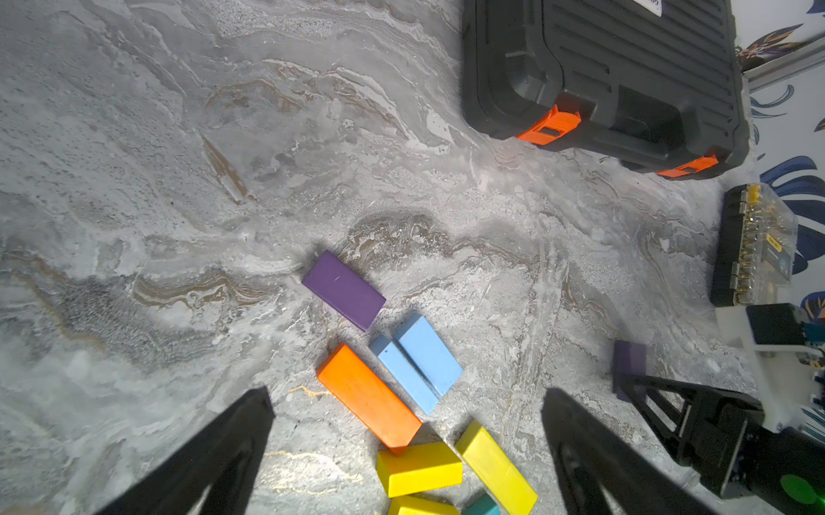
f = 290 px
What vertical jog, in the end effector's frame, puts the fingertips in line with the long yellow block near column 477, row 446 (centimeters)? Reply in plain English.
Approximately 16.6 cm down.

Looking at the image, is the purple block near column 331, row 280 situated on the gripper's left or right? Reply in plain English.
I'd say left.

Is the orange block near column 348, row 378 at a distance of less than 9 cm from the tips of the gripper fingers? Write 1 for yes and 0 for no.
0

